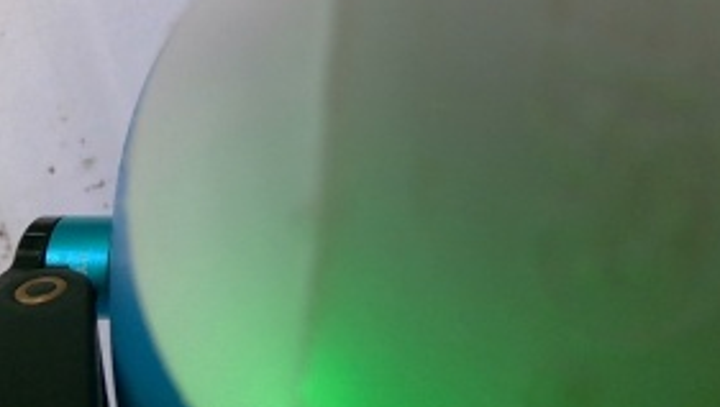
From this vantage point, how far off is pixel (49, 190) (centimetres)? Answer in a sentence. Pixel (49, 190) is at a depth of 21 centimetres.
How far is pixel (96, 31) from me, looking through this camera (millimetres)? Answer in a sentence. Measured from the camera, pixel (96, 31) is 224 millimetres away.
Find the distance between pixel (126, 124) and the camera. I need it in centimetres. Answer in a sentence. Measured from the camera, pixel (126, 124) is 22 centimetres away.
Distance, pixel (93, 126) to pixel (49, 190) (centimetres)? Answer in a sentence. The distance from pixel (93, 126) to pixel (49, 190) is 3 centimetres.
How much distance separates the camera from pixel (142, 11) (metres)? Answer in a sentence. The camera sees pixel (142, 11) at a depth of 0.23 metres.
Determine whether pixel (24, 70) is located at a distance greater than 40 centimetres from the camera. No
